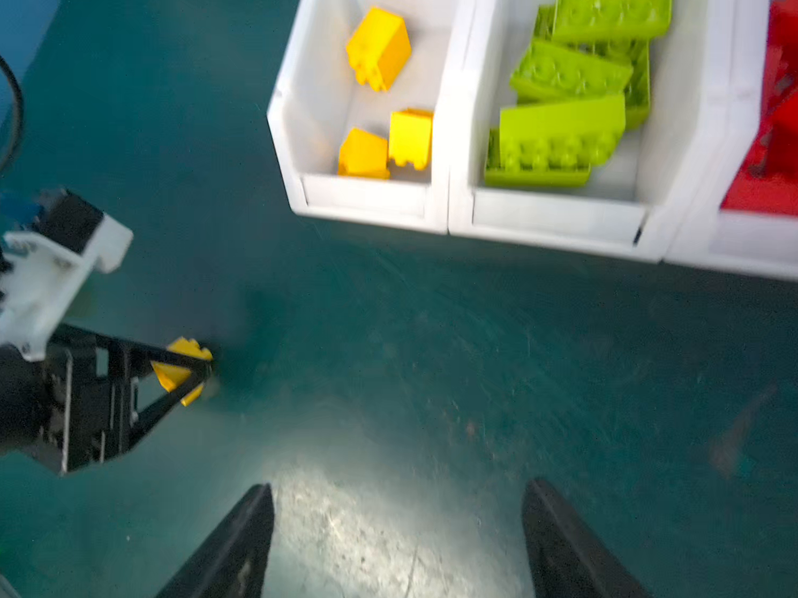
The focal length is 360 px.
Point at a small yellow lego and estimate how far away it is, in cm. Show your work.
Pixel: (380, 43)
Edges: (354, 34), (404, 64)
Apparent size = sqrt((404 - 354)^2 + (64 - 34)^2) = 58 px
True size ≈ 4.4 cm
Distance = focal length * true size / apparent size = 360 * 4.4 / 58 = 27.3 cm
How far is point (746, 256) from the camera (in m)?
0.183
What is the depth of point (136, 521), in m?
0.298
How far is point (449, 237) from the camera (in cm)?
26.8
